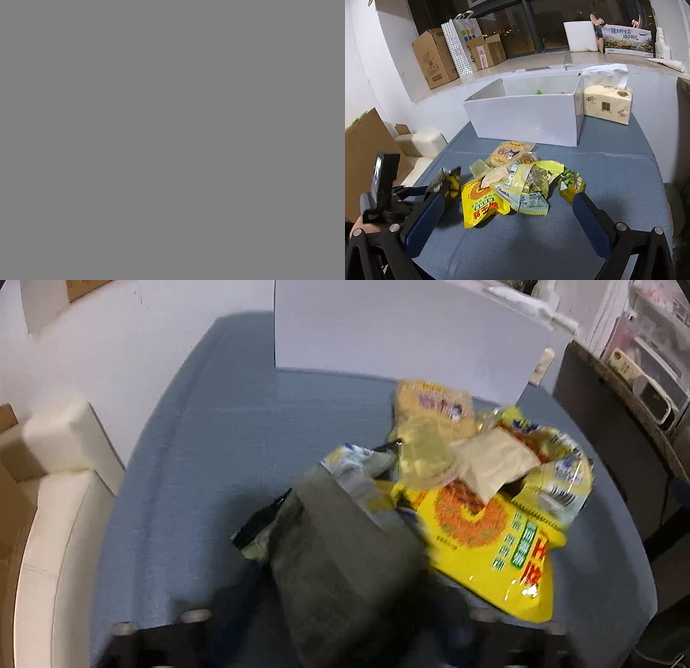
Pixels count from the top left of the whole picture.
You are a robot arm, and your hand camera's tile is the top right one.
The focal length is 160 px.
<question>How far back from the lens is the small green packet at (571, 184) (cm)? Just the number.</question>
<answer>20.3</answer>
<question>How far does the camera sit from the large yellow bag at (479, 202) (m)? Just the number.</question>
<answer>0.236</answer>
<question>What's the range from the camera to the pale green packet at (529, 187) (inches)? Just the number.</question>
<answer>7.8</answer>
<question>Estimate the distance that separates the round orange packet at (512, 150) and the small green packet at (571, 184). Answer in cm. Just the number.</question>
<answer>16.0</answer>
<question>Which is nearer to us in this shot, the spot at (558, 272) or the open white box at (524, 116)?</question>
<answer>spot at (558, 272)</answer>
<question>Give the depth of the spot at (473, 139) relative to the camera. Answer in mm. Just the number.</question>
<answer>454</answer>
